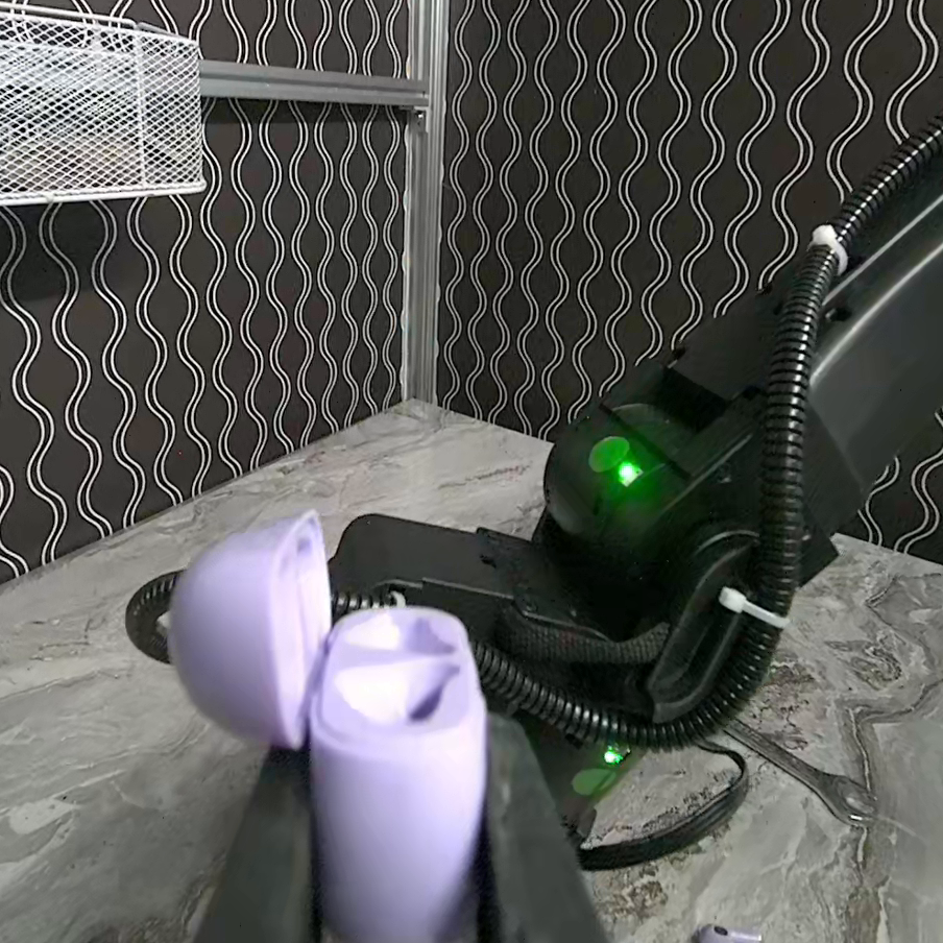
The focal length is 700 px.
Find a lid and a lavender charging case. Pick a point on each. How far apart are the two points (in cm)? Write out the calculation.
Lid: at (249, 638), depth ≈ 7.9 cm
Lavender charging case: at (401, 823), depth ≈ 7.2 cm
Difference in the image plane ≈ 2.3 cm
Depth difference = 7.9 - 7.2 = 0.7 cm
Total distance = sqrt(difference in the image plane^2 + depth difference^2) = sqrt(2.3^2 + 0.7^2) = 2.4 cm
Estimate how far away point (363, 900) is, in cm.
7.3
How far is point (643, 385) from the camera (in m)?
0.264
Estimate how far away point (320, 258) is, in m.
0.878
